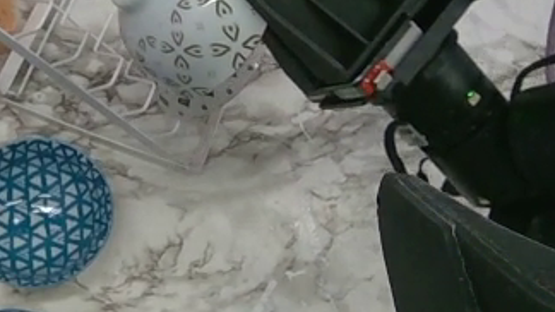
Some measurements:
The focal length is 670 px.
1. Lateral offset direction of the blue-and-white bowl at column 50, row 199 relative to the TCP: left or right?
left
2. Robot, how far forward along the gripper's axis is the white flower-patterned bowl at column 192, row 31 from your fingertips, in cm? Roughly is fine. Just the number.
18
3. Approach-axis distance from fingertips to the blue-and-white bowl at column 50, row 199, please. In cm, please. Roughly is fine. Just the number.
22
